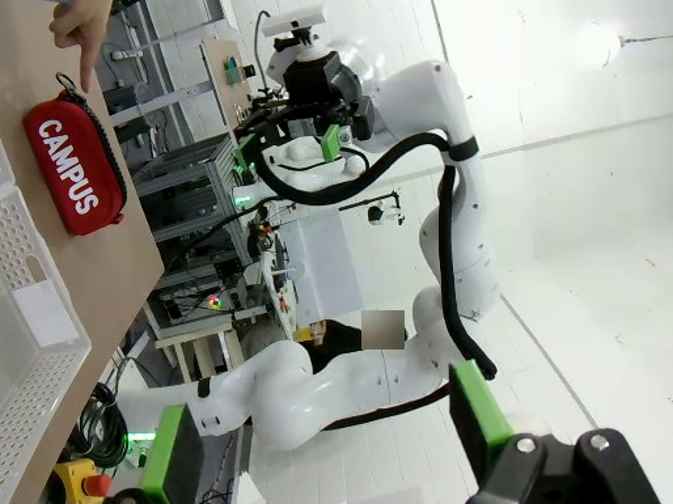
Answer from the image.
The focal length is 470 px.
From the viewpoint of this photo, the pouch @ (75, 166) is 0.57 m away.
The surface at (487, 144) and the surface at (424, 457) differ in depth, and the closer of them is the surface at (424, 457).
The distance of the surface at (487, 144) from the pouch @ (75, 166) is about 3.73 m.
